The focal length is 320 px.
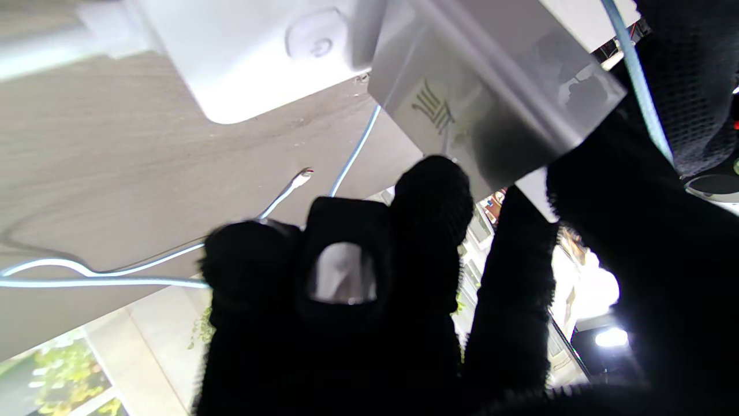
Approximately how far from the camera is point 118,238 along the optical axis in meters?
0.19

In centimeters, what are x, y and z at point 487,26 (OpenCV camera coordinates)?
(2.8, -4.6, 8.0)

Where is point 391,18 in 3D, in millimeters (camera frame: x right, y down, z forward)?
(4, -54, 90)

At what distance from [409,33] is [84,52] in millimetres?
84

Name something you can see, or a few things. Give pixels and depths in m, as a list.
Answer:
- charger [491, 110]: 0.083 m

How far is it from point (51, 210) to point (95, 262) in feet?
0.31

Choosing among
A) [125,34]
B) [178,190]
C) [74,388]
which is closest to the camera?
[125,34]

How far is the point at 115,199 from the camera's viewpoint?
0.495 feet

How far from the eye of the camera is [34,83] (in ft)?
0.26

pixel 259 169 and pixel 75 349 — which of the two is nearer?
pixel 259 169

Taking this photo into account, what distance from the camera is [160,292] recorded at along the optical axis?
1.409 feet

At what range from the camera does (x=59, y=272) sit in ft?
0.61

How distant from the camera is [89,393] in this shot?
0.35 metres

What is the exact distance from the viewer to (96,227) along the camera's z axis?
0.537ft

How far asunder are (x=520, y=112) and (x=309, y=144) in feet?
0.59

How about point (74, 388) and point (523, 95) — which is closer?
point (523, 95)

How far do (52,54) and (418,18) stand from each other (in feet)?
0.29

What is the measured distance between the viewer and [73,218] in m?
0.14
